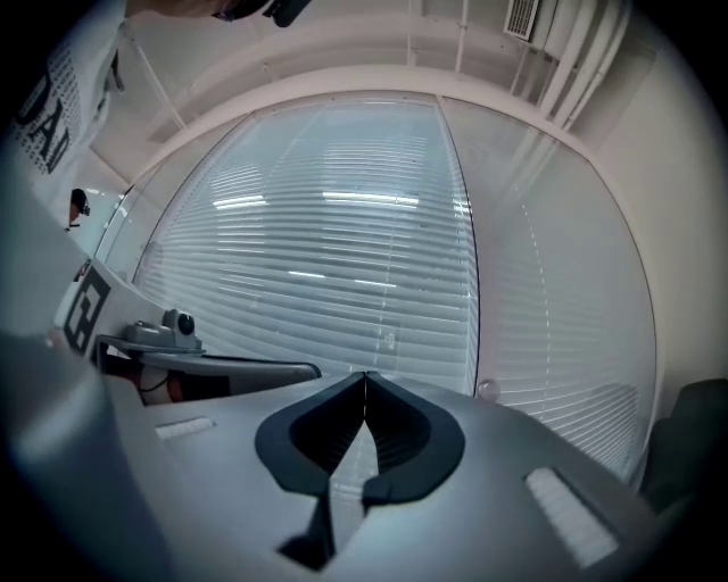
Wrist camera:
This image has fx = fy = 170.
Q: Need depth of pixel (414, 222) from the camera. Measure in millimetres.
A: 284
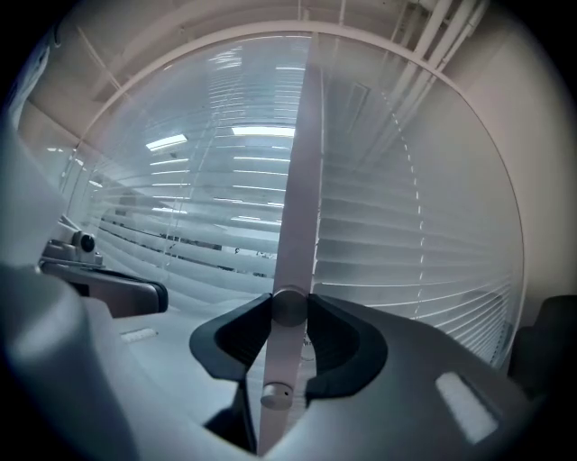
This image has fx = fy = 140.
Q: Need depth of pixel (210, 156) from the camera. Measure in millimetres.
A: 174
